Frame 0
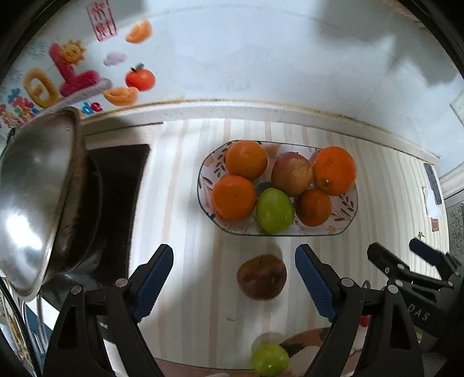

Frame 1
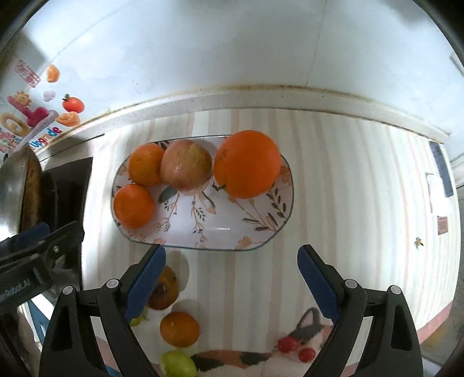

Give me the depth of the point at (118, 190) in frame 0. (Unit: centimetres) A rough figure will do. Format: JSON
{"answer_cm": 28}
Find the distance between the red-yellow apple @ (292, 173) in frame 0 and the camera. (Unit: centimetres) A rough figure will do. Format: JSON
{"answer_cm": 23}
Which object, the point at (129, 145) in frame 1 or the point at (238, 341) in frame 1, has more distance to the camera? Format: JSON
{"answer": "point at (129, 145) in frame 1"}
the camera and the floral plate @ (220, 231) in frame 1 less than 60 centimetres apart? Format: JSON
{"answer": true}
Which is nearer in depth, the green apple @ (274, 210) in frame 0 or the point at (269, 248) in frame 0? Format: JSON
{"answer": "green apple @ (274, 210) in frame 0"}
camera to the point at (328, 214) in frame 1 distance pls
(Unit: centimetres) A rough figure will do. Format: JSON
{"answer_cm": 23}
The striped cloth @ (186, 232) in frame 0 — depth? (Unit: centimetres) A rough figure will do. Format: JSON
{"answer_cm": 27}
